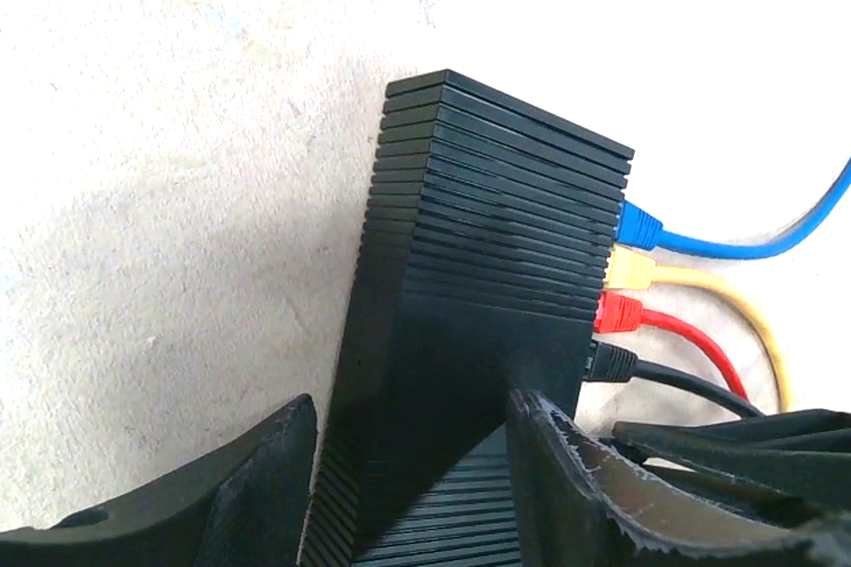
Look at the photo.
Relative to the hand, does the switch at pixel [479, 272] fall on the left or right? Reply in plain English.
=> Right.
